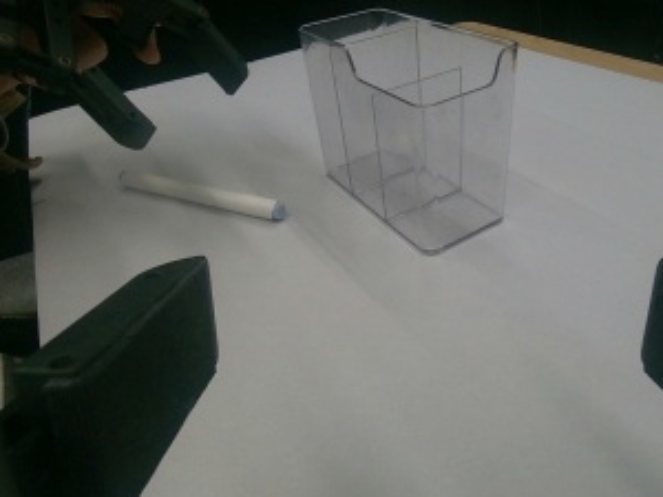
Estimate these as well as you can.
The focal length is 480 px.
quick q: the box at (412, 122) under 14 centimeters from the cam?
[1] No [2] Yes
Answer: [1] No
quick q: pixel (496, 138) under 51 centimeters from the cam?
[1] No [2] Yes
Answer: [2] Yes
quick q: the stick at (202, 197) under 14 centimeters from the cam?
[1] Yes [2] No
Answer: [2] No
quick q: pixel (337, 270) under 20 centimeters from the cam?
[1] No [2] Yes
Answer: [1] No
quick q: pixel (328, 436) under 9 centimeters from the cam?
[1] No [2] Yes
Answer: [1] No
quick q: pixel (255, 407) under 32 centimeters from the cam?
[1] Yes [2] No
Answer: [1] Yes
